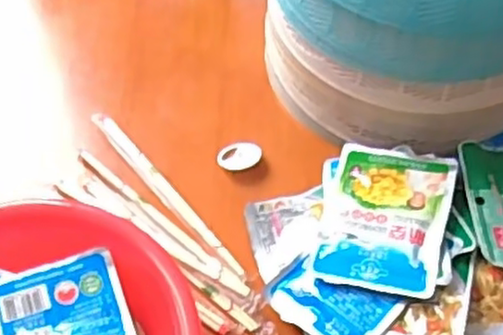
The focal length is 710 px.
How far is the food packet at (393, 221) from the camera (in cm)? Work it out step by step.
Endpoints: (397, 151), (371, 290)
True size ≈ 10.4 cm
Size in pixels = √((397 - 371)² + (290 - 151)²) = 141 px
Depth = focal length × true size / size in pixels = 710 × 10.4 / 141 = 52.4 cm
